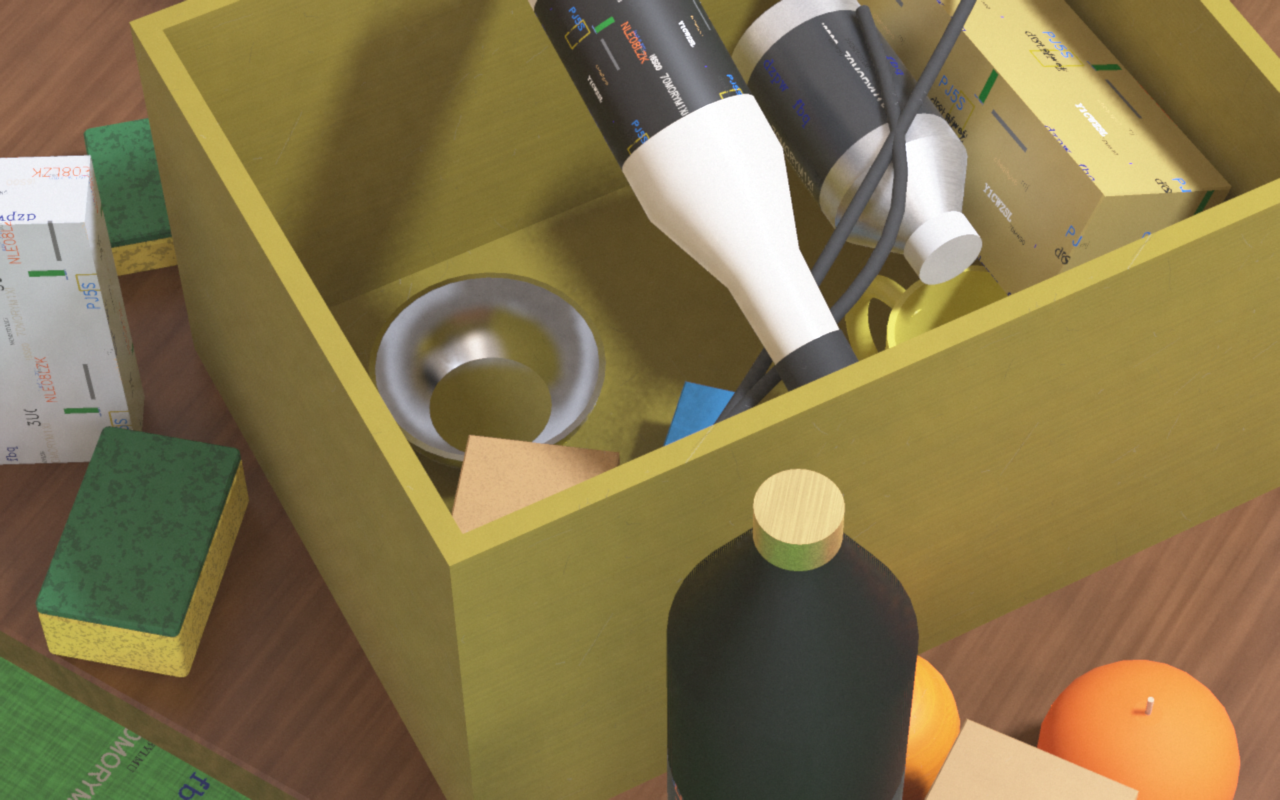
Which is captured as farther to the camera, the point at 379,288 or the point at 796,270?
the point at 379,288

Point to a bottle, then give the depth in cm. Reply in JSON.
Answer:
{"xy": [849, 129], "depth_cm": 135.4}

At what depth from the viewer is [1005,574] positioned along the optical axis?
54.64 inches

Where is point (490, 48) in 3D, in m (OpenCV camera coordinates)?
(-0.066, -0.154, 1.434)

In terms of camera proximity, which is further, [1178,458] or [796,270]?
[1178,458]

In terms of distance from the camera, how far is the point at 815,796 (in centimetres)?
114.3

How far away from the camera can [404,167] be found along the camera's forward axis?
146.6 cm

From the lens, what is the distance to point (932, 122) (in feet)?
4.46

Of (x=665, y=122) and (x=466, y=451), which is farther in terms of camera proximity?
(x=466, y=451)

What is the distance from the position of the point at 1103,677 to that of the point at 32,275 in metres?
0.47

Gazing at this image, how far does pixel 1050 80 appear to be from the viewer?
137.5cm

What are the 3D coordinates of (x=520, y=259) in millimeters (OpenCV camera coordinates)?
(-56, -66, 1531)

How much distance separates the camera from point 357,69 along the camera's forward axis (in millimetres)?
1402

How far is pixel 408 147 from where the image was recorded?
145.7 cm

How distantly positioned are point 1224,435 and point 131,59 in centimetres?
57.7

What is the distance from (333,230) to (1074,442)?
1.180 feet

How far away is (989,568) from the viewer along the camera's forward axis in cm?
137.7

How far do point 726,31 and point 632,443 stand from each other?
198mm
